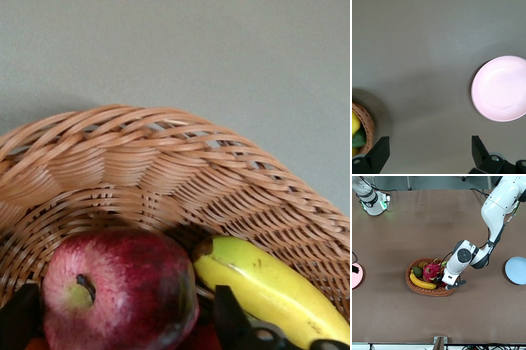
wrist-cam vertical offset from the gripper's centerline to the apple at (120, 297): Up by 0.9 in
